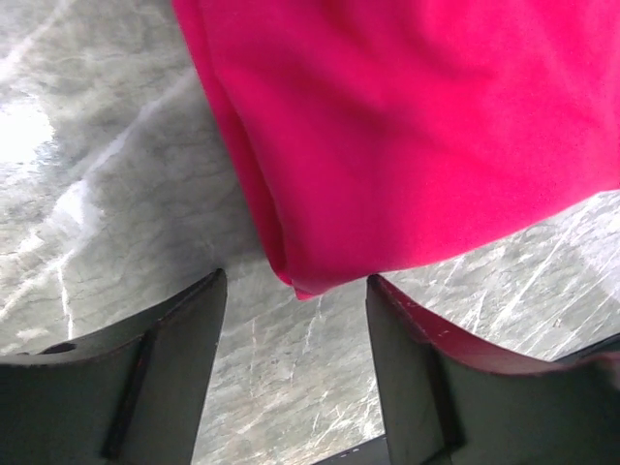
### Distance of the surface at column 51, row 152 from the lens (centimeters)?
approximately 10.4 centimeters

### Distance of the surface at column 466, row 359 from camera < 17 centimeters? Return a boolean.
true

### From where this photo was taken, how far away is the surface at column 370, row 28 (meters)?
approximately 0.104 meters

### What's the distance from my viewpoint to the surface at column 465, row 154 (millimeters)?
approximately 134 millimeters

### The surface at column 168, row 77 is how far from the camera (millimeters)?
approximately 103 millimeters

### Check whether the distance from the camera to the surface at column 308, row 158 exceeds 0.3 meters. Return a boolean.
false

